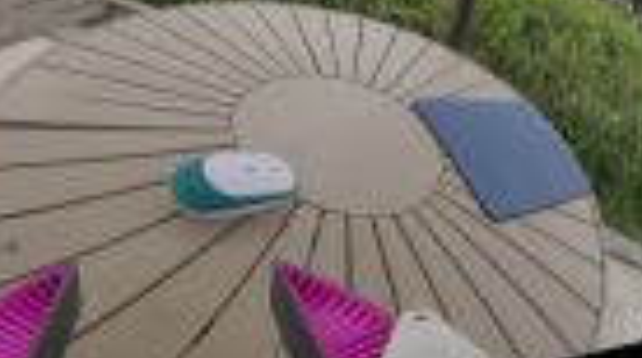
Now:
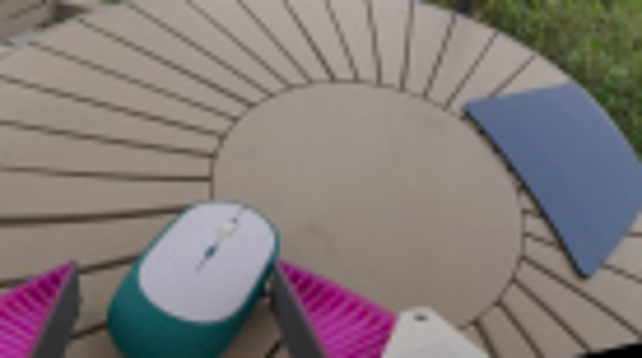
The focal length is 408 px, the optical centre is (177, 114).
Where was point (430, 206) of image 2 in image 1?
[370, 152]
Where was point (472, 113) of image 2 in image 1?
[419, 107]
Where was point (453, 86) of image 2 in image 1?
[411, 87]
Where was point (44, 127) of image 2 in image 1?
[119, 81]
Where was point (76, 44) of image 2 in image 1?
[139, 32]
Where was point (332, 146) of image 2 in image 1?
[310, 111]
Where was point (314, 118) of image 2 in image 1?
[300, 94]
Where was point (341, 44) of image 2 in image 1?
[331, 52]
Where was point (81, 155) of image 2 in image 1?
[146, 99]
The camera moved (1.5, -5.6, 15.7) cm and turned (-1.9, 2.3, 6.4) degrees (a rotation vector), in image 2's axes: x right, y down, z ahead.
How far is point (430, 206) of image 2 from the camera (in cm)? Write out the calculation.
In image 1: (370, 152)
Lens distortion: too large to triangulate
Depth ≈ 22.2 cm
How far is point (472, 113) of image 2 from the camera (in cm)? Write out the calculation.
In image 1: (419, 107)
Lens distortion: too large to triangulate
Depth ≈ 28.7 cm
